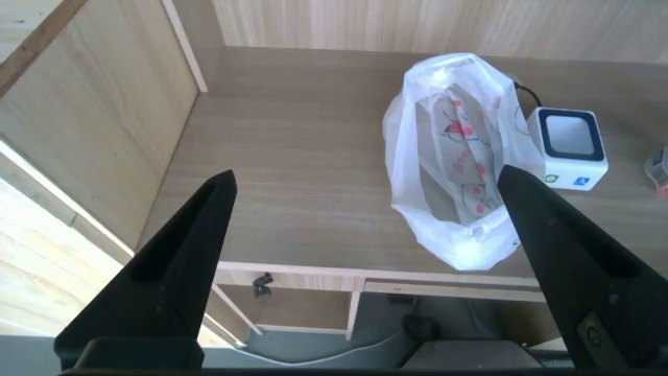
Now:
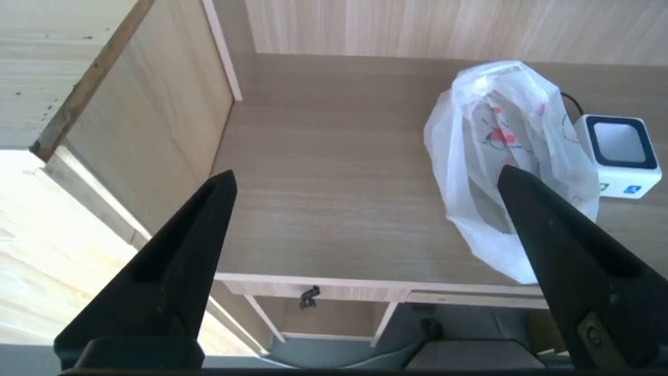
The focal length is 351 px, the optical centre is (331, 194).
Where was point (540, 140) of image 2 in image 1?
[496, 133]
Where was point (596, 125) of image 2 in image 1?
[548, 118]
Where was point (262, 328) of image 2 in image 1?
[235, 320]
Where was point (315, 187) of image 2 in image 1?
[272, 177]
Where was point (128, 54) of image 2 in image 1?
[66, 40]
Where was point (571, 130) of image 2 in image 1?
[523, 122]
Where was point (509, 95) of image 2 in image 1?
[468, 88]
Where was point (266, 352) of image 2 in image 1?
[242, 344]
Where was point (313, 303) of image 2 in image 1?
[268, 291]
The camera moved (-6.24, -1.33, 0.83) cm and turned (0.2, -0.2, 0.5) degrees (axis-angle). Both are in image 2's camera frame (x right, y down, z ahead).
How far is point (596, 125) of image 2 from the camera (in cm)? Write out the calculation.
In image 1: (548, 118)
Lens distortion: small
Without the rotation = (548, 118) rotated by (-0.2, 0.2, -0.5) degrees = (549, 117)
Shift in x = 549 − 596 = -47 px
Pixels from centre = 549 − 331 = 218 px
Depth = (focal length × move right − pixels from centre × move ahead) / shift = (351 × (-6.24) − 218 × 0.83) / (-47) = (-2190.24 − 180.94) / (-47) = -2371.18 / (-47) = 50.5 cm
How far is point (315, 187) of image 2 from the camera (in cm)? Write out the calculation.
In image 1: (272, 177)
Lens distortion: small
Without the rotation = (272, 177) rotated by (-0.2, 0.2, -0.5) degrees = (273, 179)
Shift in x = 273 − 315 = -42 px
Pixels from centre = 273 − 331 = -58 px
Depth = (focal length × move right − pixels from centre × move ahead) / shift = (351 × (-6.24) − (-58) × 0.83) / (-42) = (-2190.24 − (-48.14)) / (-42) = -2142.1 / (-42) = 51.0 cm
